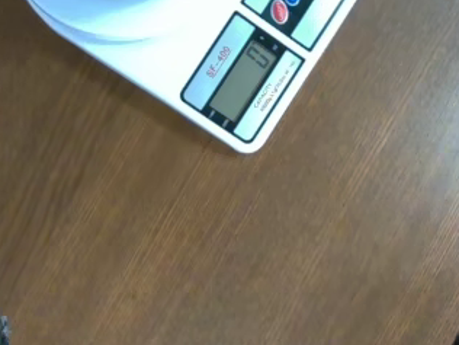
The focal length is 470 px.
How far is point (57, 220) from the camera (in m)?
0.319
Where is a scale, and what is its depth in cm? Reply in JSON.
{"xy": [217, 42], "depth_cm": 30.4}
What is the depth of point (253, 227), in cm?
32.1
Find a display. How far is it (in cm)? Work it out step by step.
Position in the image: (250, 72)
Edges: (221, 113), (265, 48)
Span in pixels = sqrt((265 - 221)^2 + (113 - 48)^2) = 78 px
Real span: about 5.2 cm
Depth = focal length * real span / span in pixels = 470 * 5.2 / 78 = 31.3 cm
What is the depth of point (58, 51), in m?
0.324
